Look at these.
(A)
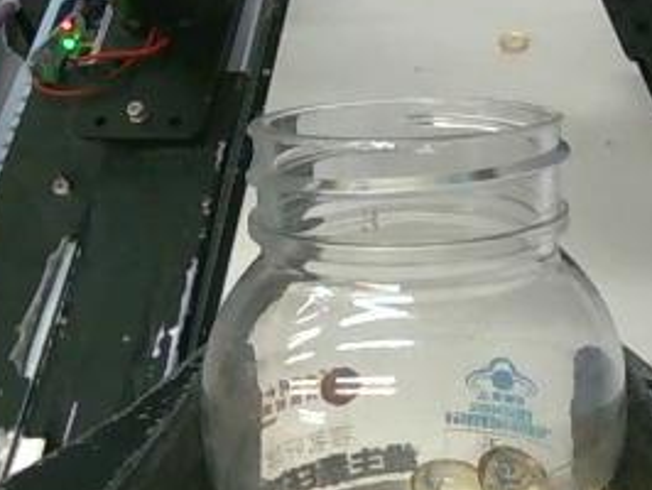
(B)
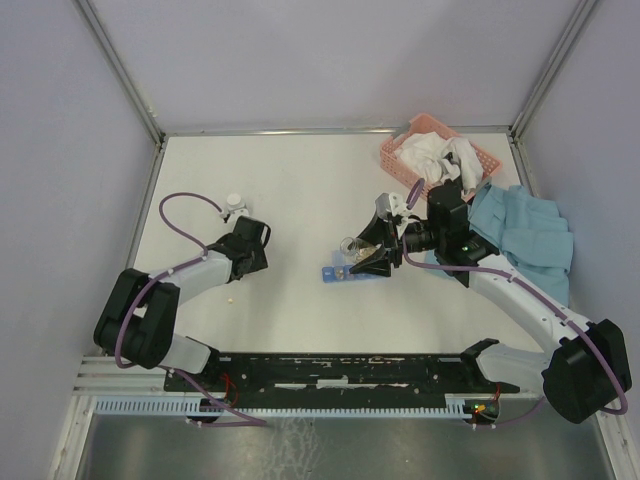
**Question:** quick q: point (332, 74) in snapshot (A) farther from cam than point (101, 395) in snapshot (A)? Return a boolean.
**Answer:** True

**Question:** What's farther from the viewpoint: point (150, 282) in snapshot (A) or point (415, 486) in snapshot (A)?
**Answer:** Point (150, 282) in snapshot (A).

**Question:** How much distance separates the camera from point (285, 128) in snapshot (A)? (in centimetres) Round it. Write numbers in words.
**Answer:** Eleven centimetres.

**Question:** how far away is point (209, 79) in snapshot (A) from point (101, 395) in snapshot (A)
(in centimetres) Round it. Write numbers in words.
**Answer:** Seventeen centimetres.

